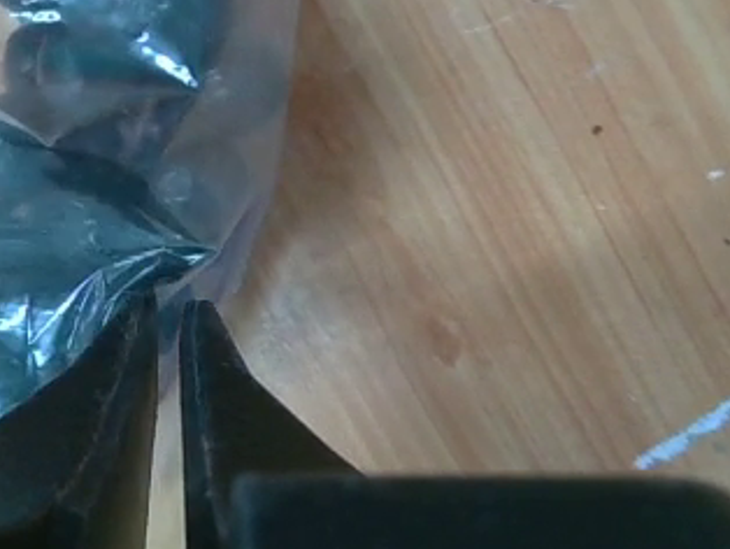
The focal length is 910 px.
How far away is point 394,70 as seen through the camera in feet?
0.555

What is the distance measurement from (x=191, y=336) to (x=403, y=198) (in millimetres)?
64

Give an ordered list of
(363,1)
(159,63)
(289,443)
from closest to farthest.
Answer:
(289,443) → (159,63) → (363,1)

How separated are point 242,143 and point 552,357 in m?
0.071

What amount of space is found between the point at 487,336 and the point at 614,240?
3.0 centimetres

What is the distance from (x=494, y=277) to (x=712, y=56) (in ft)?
0.175

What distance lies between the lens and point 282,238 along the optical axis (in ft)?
0.602

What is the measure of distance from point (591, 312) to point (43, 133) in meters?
0.105

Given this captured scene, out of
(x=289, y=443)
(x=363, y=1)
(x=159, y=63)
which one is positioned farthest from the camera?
(x=363, y=1)

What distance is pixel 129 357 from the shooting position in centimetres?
11.6

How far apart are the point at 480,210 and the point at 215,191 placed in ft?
0.165

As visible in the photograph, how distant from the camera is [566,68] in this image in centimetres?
16.4

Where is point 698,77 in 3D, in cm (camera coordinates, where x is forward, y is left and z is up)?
(16.1, -5.5, 3.3)

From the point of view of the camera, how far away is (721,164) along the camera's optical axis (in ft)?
0.541

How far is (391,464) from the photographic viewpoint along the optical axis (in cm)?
19.5

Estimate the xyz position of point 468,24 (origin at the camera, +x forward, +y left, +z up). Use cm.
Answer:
(16.4, -1.8, 4.5)

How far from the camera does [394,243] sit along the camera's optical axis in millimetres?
180

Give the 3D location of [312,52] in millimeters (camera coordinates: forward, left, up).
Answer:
(171, 10, 42)

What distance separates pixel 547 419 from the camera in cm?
18.6

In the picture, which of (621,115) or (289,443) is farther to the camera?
(621,115)

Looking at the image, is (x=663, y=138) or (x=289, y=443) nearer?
(x=289, y=443)

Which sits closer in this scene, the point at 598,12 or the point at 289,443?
the point at 289,443

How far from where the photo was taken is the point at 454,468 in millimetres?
193
